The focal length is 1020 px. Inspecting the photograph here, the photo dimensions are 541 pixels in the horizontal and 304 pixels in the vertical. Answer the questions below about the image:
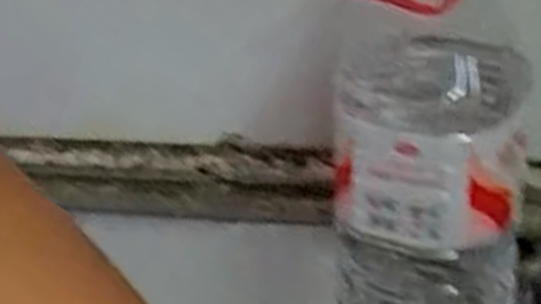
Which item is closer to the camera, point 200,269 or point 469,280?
point 469,280

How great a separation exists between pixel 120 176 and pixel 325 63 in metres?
0.17

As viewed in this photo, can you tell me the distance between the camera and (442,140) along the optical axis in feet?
1.62

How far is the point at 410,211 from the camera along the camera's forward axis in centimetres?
51.4

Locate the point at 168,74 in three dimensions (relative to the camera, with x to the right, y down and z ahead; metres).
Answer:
(-0.071, -0.053, 0.708)

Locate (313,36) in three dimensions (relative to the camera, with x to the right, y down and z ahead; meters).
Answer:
(0.025, -0.068, 0.609)

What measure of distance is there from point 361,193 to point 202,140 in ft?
0.70

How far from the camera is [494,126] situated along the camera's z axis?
0.49 meters

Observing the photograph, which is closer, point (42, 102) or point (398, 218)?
point (398, 218)

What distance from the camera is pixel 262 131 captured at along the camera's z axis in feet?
2.24

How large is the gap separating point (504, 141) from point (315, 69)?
155 millimetres

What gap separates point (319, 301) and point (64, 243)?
0.38 m

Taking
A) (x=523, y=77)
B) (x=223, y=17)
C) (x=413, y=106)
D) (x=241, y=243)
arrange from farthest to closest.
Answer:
1. (x=241, y=243)
2. (x=223, y=17)
3. (x=523, y=77)
4. (x=413, y=106)

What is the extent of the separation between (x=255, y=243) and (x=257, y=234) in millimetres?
10

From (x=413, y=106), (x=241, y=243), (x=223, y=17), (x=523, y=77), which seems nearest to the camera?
(x=413, y=106)

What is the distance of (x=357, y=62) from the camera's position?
58.7 centimetres

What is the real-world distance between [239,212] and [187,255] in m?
0.09

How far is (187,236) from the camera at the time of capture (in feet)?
2.47

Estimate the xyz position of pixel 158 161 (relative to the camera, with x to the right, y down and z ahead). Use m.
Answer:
(-0.075, 0.006, 0.688)

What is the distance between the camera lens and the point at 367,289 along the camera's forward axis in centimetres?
56.2

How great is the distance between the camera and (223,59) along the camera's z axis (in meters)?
0.68

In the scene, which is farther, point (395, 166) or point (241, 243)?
point (241, 243)

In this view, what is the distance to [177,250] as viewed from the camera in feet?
2.51
